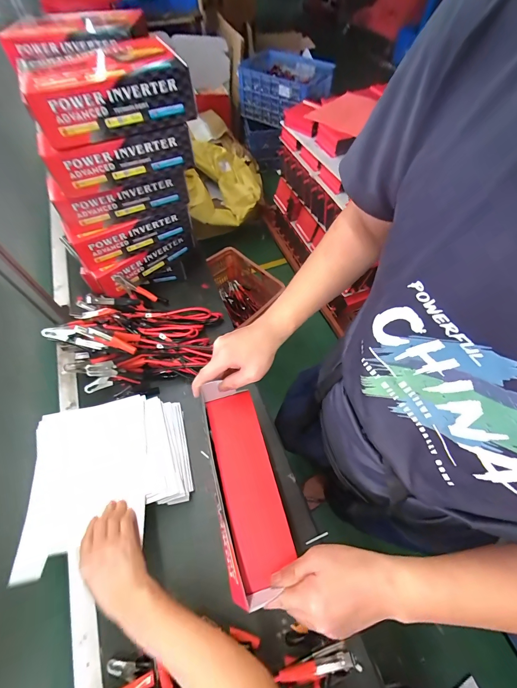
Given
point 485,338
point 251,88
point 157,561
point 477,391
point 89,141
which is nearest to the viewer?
point 485,338

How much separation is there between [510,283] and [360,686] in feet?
2.036

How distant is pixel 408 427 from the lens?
1.024 feet

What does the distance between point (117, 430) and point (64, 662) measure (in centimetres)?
82.7

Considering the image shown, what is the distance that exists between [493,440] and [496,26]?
0.268 meters

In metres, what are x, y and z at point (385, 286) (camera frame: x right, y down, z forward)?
(0.119, -0.054, 0.278)

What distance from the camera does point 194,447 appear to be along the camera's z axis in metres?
0.653

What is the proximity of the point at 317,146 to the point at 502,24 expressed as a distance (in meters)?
1.447

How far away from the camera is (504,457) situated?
0.222 m

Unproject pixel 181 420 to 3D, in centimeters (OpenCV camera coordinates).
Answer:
(-16.5, 16.5, 63.4)

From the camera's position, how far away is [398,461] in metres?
0.335

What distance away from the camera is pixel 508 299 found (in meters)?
0.186

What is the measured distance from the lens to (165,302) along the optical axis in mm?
802

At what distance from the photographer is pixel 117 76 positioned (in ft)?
1.577

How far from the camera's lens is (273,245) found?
2183mm

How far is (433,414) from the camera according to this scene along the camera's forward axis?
11.05 inches

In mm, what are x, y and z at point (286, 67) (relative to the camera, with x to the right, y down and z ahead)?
(204, -1982, 2120)

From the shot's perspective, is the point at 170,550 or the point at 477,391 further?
the point at 170,550

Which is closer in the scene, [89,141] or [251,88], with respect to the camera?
[89,141]

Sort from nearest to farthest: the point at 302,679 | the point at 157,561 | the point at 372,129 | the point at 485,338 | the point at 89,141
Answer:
the point at 485,338 < the point at 372,129 < the point at 302,679 < the point at 89,141 < the point at 157,561

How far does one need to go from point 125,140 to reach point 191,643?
773 millimetres

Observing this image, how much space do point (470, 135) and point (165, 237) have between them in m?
0.661

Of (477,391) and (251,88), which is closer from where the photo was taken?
(477,391)
